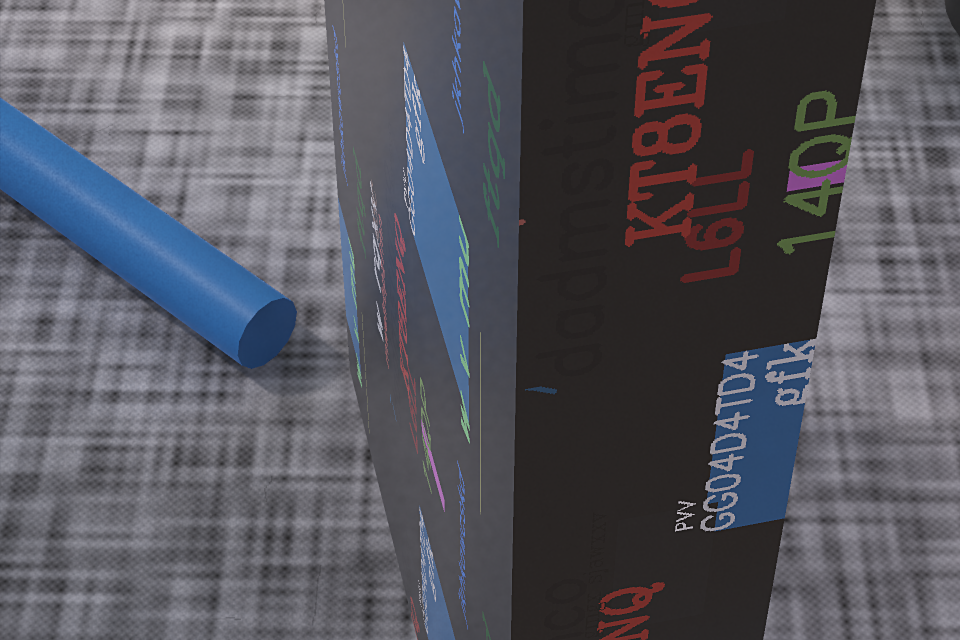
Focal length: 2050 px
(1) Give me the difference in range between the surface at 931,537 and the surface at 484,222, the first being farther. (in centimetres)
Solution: approx. 25.1 centimetres
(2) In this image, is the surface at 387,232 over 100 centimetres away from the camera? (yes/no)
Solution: no
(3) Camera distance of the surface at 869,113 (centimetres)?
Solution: approx. 71.8 centimetres
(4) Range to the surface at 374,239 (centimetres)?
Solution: approx. 50.7 centimetres
